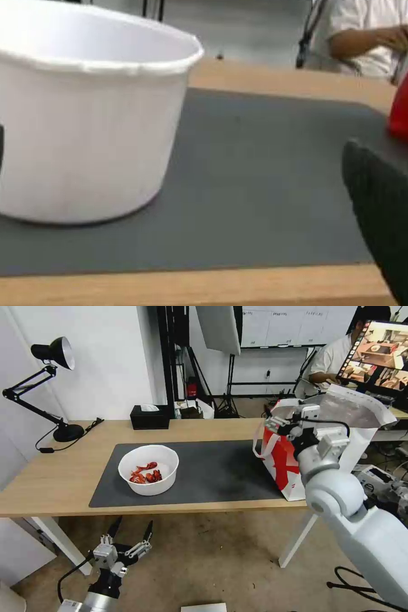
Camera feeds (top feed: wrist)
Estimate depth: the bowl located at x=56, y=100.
26.6 centimetres.
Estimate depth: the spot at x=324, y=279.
33.8 centimetres.
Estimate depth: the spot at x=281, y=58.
358.8 centimetres.
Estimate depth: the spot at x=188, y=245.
32.9 centimetres.
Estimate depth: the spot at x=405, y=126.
65.2 centimetres.
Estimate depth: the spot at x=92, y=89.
27.2 centimetres.
